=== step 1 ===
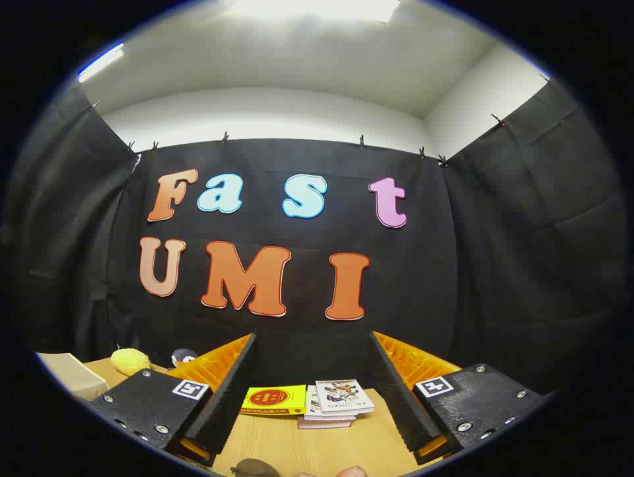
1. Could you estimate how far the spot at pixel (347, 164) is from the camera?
105.0 centimetres
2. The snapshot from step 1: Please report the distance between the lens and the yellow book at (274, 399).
46.3 centimetres
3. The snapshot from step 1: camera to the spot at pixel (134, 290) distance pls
78.6 centimetres
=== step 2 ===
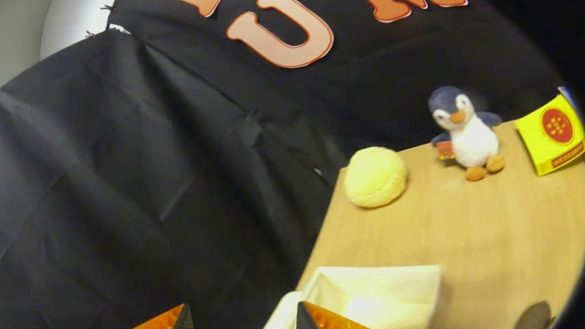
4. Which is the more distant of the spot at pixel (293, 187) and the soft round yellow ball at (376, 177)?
The spot at pixel (293, 187)
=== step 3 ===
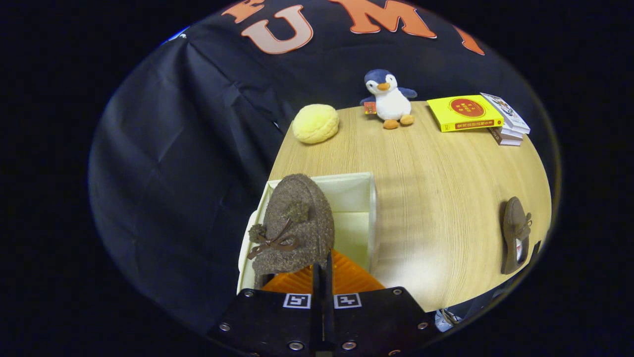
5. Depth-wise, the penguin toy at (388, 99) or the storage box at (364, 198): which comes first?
The storage box
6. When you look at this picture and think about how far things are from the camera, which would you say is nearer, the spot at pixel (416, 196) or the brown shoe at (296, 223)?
The brown shoe at (296, 223)
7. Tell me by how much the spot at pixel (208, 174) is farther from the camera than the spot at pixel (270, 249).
53.8 centimetres
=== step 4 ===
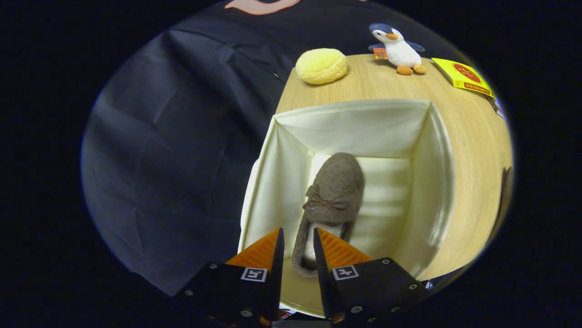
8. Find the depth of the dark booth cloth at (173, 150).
46.5 centimetres
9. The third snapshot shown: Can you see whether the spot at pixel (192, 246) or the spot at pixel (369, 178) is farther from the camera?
The spot at pixel (192, 246)
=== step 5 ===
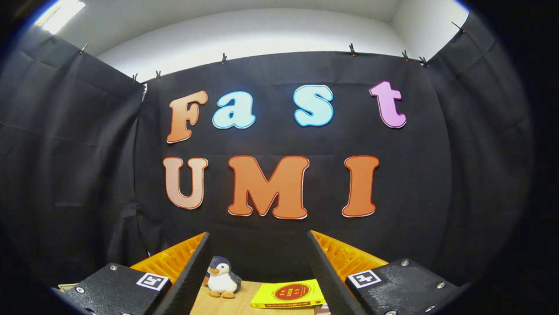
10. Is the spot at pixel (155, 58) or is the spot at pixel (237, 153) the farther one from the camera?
The spot at pixel (155, 58)
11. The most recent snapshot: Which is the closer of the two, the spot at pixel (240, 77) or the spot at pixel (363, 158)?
The spot at pixel (363, 158)
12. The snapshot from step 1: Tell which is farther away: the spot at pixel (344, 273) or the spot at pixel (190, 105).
The spot at pixel (190, 105)
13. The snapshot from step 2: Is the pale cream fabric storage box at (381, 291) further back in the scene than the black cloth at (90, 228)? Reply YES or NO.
NO
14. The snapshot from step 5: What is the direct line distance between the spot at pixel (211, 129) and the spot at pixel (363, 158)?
76.6 centimetres
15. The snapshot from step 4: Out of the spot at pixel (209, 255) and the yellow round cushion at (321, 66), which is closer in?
The yellow round cushion at (321, 66)
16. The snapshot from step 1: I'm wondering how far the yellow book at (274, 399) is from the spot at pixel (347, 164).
117.9 centimetres
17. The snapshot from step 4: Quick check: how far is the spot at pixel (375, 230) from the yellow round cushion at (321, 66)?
46.2 centimetres
